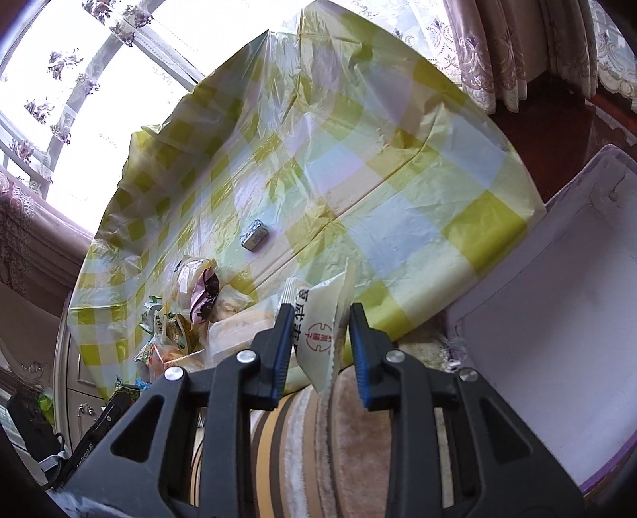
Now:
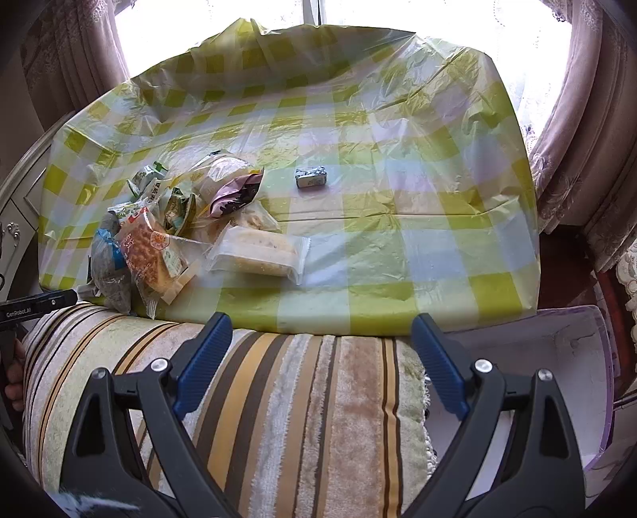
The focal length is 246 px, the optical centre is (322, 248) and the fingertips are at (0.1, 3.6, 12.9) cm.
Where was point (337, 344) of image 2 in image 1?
[334, 385]
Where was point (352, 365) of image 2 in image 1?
[349, 402]
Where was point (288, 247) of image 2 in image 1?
[260, 316]
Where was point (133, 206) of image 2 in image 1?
[148, 347]
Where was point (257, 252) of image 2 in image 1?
[237, 336]
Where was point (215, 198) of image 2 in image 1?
[191, 308]
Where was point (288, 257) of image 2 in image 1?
[263, 325]
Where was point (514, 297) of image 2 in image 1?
[506, 215]
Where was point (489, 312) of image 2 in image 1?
[484, 254]
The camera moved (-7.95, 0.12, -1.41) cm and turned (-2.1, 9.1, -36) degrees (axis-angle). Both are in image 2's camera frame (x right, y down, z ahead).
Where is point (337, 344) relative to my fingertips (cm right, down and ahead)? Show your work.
In image 1: (334, 385)
Lens distortion: too large to triangulate
Depth ≈ 16.1 cm
Right of the camera ≈ 1.1 cm
Down from the camera ≈ 6.6 cm
Offset = (right, down, depth) − fingertips = (1.1, 6.6, 16.1) − (0.1, 3.6, 12.9) = (1.0, 3.0, 3.2) cm
If I closed now, would that point be between the fingertips? no
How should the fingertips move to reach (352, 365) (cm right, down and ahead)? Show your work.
In image 1: (349, 402)
Lens distortion: too large to triangulate
Depth ≈ 13.8 cm
Right of the camera ≈ 1.9 cm
Down from the camera ≈ 7.2 cm
Offset = (right, down, depth) − fingertips = (1.9, 7.2, 13.8) − (0.1, 3.6, 12.9) = (1.8, 3.6, 0.9) cm
If I closed now, would that point be between the fingertips? no
